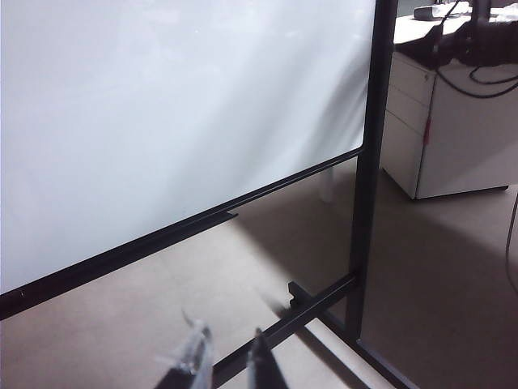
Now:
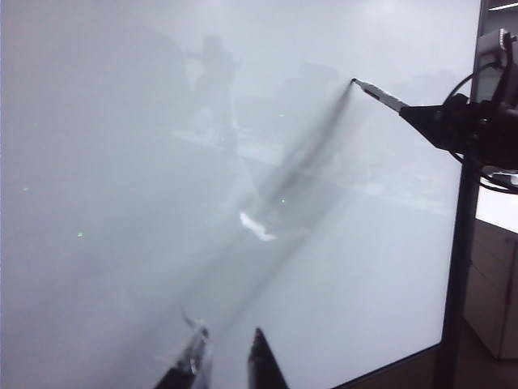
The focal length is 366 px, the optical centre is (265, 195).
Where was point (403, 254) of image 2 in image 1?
[315, 22]
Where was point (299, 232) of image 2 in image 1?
out of view
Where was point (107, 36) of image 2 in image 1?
out of view
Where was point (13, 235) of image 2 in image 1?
out of view
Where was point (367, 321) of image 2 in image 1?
[277, 113]
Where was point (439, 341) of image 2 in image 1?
[359, 146]
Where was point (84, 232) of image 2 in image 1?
out of view
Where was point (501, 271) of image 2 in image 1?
[418, 112]
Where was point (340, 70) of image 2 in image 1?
out of view
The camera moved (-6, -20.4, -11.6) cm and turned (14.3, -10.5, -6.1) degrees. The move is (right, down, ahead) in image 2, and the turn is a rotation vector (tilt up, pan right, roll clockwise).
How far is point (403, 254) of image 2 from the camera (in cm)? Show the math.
Same point in image 1: (315, 22)
Lens distortion: small
Corrected for the turn = (315, 22) rotated by (-14.3, 10.5, 6.1) degrees = (392, 128)
Disparity in y = 128 - 254 = -126 px
Pixels from centre = 128 - 195 = -67 px
Depth = (focal length * move down - pixels from centre * move ahead) / disparity = (366 * (-20.4) - (-67) * (-11.6)) / (-126) = (-7466.4 - 777.2) / (-126) = -8243.6 / (-126) = 65.4 cm
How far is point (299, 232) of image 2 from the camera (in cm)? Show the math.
Same point in image 1: out of view, so can't triangulate
Depth ~ 54.9 cm
